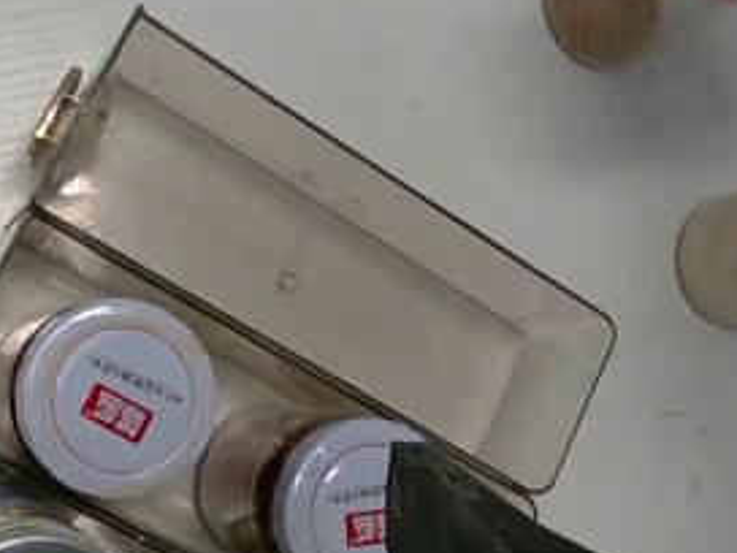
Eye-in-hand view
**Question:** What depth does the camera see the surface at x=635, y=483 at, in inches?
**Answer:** Estimated at 20.3 inches.

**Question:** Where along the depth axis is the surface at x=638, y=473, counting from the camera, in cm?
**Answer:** Roughly 51.7 centimeters.

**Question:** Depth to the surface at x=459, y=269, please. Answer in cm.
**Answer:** Somewhere near 48.2 centimeters.

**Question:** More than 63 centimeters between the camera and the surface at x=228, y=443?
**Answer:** no

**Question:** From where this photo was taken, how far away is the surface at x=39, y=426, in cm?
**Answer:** 30.1 centimeters or so.

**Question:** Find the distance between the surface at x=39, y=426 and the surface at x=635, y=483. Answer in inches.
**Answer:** My estimate is 12.2 inches.

